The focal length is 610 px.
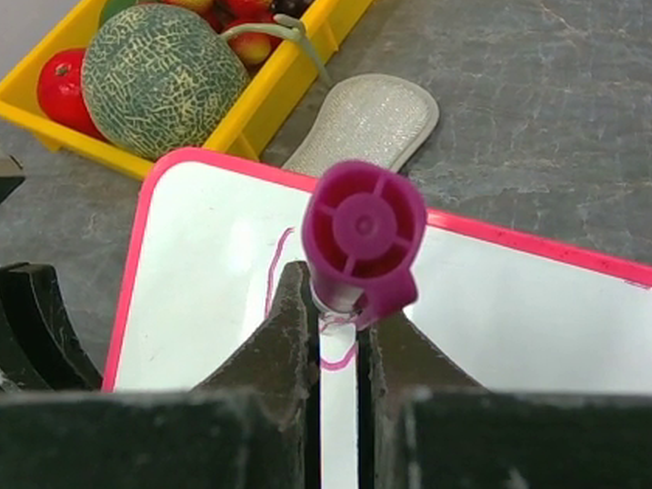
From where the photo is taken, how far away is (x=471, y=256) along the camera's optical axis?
198 mm

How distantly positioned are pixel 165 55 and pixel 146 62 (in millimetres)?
13

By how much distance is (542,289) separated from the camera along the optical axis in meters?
0.189

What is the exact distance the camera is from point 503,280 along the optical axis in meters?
0.194

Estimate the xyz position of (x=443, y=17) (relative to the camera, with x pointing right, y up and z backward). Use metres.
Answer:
(0.101, 0.194, -0.506)

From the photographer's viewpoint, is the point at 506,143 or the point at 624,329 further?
the point at 506,143

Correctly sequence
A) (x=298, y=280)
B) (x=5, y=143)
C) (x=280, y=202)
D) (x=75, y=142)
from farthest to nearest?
1. (x=5, y=143)
2. (x=75, y=142)
3. (x=280, y=202)
4. (x=298, y=280)

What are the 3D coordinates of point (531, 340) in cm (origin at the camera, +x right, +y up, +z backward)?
(6.5, -3.0, -19.2)

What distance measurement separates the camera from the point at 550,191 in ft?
1.303

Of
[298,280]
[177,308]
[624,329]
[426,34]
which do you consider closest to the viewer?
[298,280]

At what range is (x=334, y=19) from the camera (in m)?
0.491

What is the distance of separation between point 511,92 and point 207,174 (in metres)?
0.291

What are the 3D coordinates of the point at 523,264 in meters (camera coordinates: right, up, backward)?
(0.063, -0.006, -0.191)

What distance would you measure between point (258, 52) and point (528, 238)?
34.0 centimetres

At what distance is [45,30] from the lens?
27.66 inches

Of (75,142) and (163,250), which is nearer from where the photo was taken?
(163,250)

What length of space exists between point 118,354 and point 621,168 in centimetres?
32.6

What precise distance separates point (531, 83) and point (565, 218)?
12.1 cm

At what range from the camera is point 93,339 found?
442 millimetres

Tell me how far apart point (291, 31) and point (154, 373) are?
0.276m

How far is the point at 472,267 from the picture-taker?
0.198m

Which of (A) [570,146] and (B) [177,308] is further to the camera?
(A) [570,146]

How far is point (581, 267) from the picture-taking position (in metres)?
0.183
